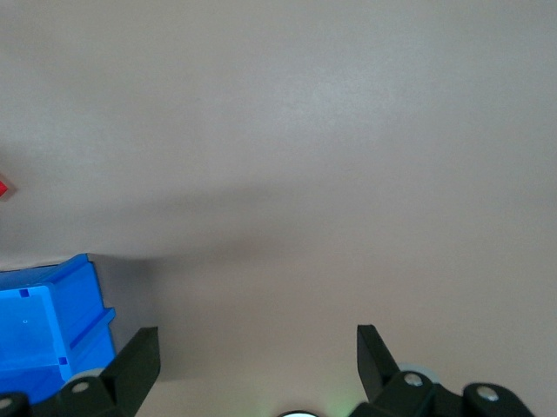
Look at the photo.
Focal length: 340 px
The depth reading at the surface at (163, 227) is 617 mm.
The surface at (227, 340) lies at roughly 663 mm from the camera.
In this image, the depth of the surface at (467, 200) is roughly 602 mm.
